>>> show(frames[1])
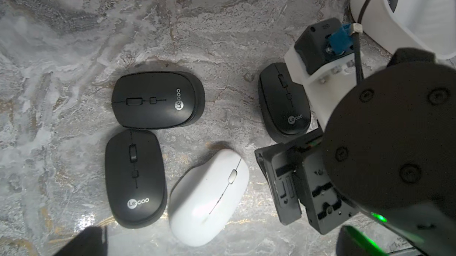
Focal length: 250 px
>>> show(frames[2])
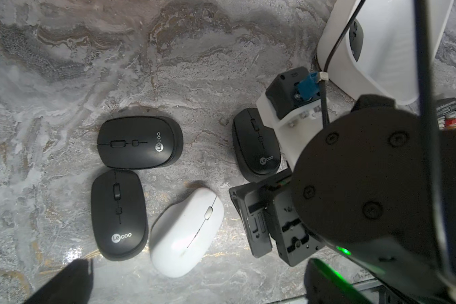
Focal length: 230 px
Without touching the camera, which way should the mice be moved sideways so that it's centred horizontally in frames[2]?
Right.
